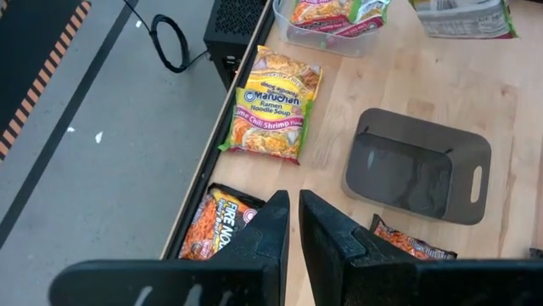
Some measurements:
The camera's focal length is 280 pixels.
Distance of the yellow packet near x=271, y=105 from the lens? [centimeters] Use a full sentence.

The camera is separated from the yellow packet near x=271, y=105 by 46.8 cm.

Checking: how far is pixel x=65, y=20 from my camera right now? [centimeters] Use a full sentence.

The camera sees pixel x=65, y=20 at a depth of 164.5 cm.

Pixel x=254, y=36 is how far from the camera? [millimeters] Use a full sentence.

Looking through the camera, pixel x=254, y=36 is about 546 mm away.

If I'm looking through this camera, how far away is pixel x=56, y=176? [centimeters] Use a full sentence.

Measured from the camera, pixel x=56, y=176 is 140.1 cm away.

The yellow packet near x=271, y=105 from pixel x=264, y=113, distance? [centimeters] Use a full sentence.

distance from the yellow packet near x=271, y=105 to pixel x=264, y=113 is roughly 1.8 cm

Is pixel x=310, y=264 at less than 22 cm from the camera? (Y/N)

Y

